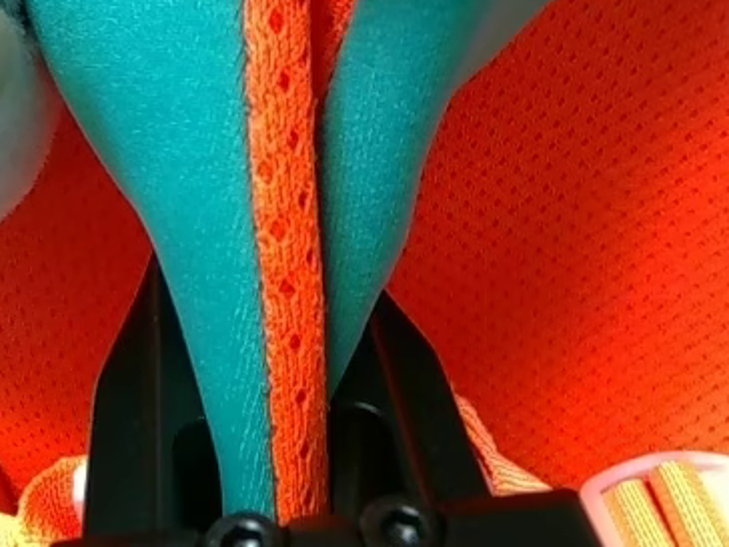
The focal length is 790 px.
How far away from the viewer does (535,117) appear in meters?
0.154

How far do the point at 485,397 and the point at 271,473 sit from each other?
0.077 metres

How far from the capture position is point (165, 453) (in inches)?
3.16

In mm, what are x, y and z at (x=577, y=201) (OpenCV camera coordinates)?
(42, -15, 162)

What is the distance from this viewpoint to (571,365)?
6.11 inches

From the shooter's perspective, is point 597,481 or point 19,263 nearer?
point 19,263

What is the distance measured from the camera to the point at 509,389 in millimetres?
154

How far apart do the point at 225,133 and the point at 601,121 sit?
103 millimetres

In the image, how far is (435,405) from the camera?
90 mm

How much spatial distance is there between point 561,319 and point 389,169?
0.286 ft

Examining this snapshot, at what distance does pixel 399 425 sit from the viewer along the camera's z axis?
85mm

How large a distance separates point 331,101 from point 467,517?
40 mm

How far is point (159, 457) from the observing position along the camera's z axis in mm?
80

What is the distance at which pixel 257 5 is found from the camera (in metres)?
0.068

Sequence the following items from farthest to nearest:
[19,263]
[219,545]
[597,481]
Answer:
[597,481] → [19,263] → [219,545]

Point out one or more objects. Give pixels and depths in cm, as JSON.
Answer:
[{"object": "teal strap", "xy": [259, 175], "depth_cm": 7.3}]

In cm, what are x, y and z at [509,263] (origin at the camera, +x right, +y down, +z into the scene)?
(2.8, -0.2, 16.0)
